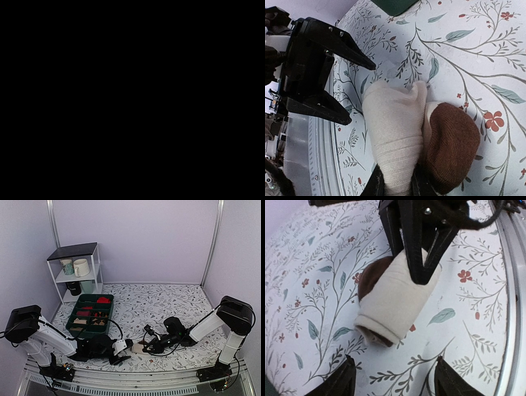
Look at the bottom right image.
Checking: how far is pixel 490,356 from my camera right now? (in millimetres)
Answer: approximately 103 millimetres
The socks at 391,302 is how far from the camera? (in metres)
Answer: approximately 0.102 metres
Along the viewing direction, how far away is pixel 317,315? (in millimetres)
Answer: approximately 156 millimetres
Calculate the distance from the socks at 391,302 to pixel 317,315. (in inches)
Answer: approximately 4.4 inches
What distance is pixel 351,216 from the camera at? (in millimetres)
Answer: approximately 259 millimetres
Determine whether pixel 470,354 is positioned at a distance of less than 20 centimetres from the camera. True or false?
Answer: true
